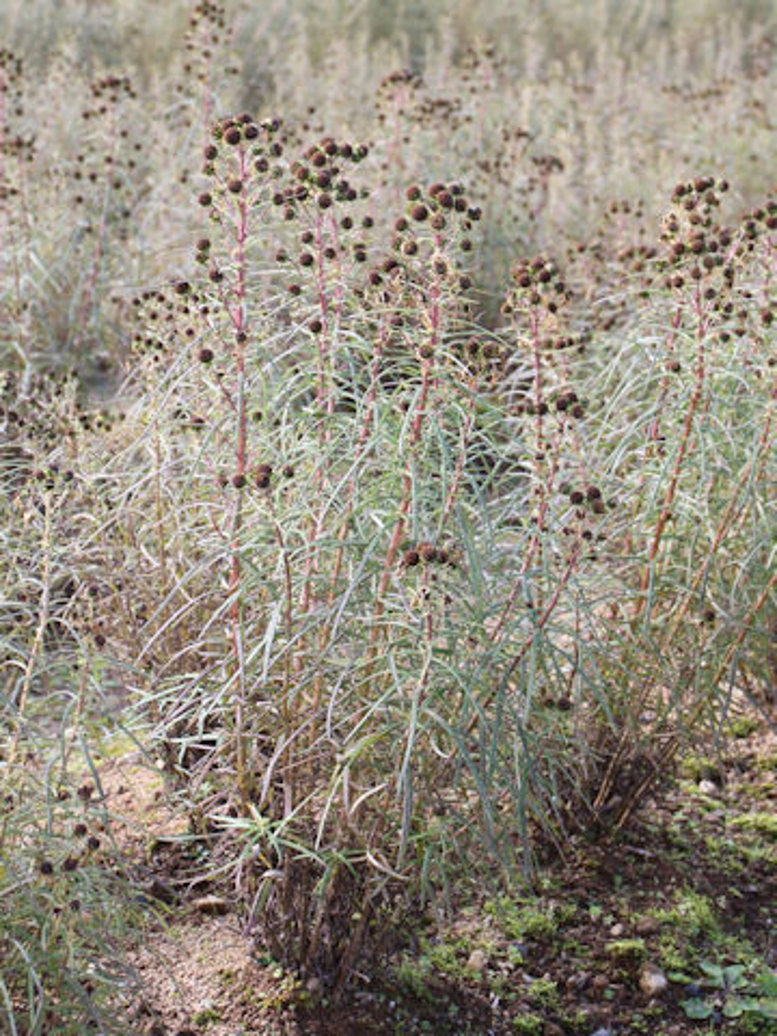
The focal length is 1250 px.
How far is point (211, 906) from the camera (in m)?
3.13
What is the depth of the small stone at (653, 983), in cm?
309.0
